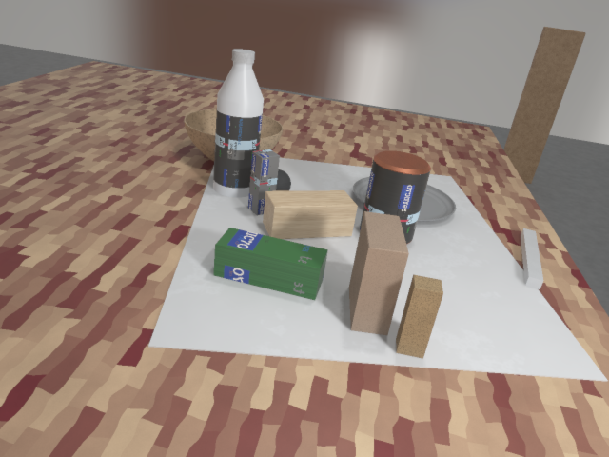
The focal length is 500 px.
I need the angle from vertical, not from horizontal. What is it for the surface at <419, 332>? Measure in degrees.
0

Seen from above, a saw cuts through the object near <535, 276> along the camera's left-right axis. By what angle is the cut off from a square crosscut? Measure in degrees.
16

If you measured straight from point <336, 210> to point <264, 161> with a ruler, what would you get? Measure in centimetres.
11.5

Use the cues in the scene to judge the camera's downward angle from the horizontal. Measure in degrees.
27

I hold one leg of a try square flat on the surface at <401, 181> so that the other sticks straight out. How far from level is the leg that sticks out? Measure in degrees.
0

